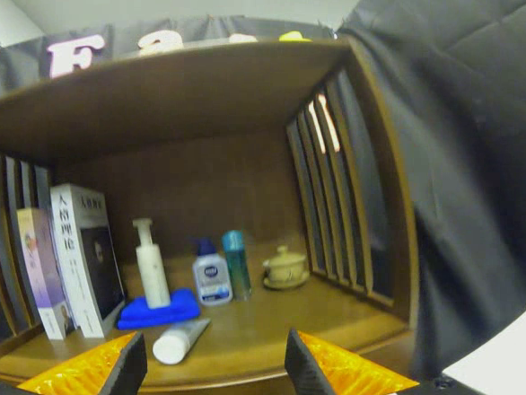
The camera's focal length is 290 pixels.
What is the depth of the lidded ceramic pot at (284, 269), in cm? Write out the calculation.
Actual span ≈ 8.0 cm
Edges: (263, 267), (307, 267)
Span in pixels = 307 - 263 = 44 px
Distance from the camera = focal length * actual span / span in pixels = 290 * 8.0 / 44 = 52.7 cm
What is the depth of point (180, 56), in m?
0.270
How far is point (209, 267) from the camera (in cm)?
49.0
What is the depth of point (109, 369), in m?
0.103
